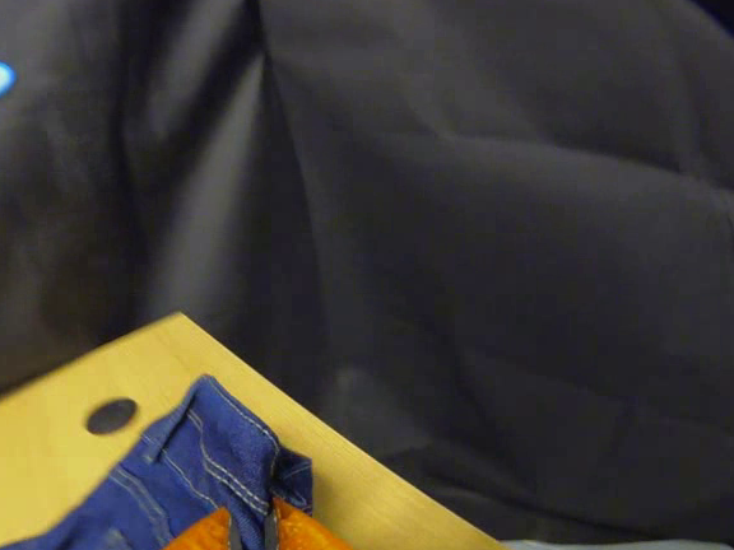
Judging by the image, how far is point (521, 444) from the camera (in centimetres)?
57.9

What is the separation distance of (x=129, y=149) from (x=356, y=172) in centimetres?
32.2

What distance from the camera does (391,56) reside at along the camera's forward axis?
1.570 ft

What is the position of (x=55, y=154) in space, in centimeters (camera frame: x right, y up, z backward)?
(-29.7, 15.7, -30.7)

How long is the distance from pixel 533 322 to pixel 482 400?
16.6 centimetres

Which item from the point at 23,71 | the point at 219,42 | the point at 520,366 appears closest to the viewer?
the point at 23,71

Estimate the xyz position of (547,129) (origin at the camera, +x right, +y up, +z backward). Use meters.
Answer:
(0.238, 0.210, -0.448)

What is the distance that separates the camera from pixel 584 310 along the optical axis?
50.3 centimetres

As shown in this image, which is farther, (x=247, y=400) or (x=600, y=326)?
(x=600, y=326)

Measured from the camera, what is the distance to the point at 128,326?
42.9 cm

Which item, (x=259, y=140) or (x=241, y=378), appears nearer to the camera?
(x=241, y=378)

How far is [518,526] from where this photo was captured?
1.827ft

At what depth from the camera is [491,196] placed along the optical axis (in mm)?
526

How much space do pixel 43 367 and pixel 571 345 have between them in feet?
2.224

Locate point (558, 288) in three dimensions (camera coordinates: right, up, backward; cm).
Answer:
(26.8, -1.0, -51.9)

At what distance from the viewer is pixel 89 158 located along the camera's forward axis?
1.114 ft

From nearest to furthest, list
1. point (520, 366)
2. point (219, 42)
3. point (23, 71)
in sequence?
point (23, 71), point (219, 42), point (520, 366)

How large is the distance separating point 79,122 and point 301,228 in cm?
36.4

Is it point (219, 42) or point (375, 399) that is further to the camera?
point (375, 399)

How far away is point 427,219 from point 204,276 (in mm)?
322

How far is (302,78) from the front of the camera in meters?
0.529

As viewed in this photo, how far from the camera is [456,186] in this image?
53.8 cm

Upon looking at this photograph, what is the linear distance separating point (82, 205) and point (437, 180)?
0.442 meters
